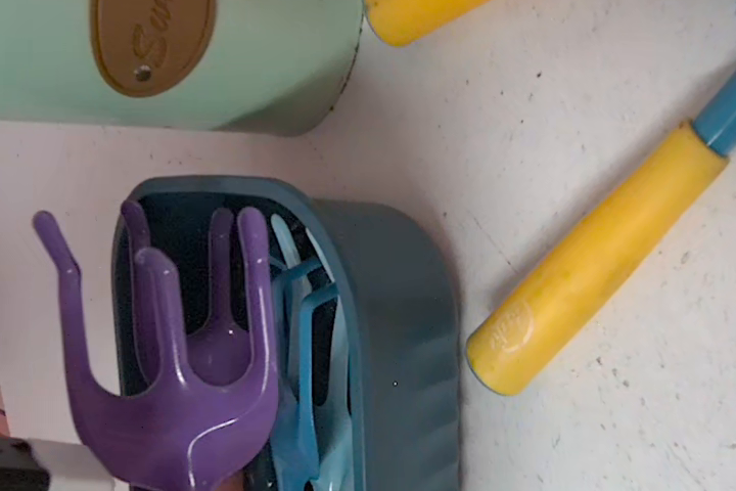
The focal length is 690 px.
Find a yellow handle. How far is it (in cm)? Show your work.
Position in the image: (589, 264)
Opposite edges: (481, 380), (705, 143)
Size in pixels = √((705 - 481)² + (380 - 143)²) = 326 px
Actual size ≈ 9.8 cm
Distance = focal length · actual size / size in pixels = 690 · 9.8 / 326 = 20.7 cm
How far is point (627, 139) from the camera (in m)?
0.21
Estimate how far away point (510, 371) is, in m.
0.23
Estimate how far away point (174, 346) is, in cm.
26.8
